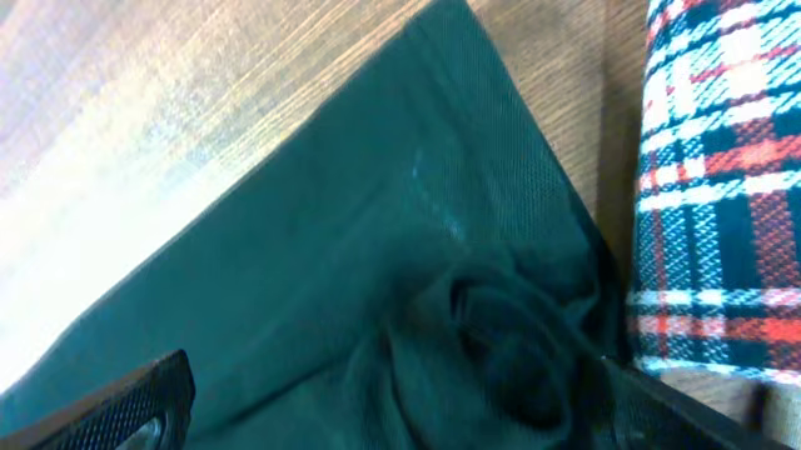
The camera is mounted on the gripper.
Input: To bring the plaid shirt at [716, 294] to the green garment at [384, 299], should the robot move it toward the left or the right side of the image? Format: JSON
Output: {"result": "left"}
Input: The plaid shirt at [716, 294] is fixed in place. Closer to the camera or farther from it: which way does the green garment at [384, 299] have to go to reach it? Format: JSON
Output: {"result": "closer"}
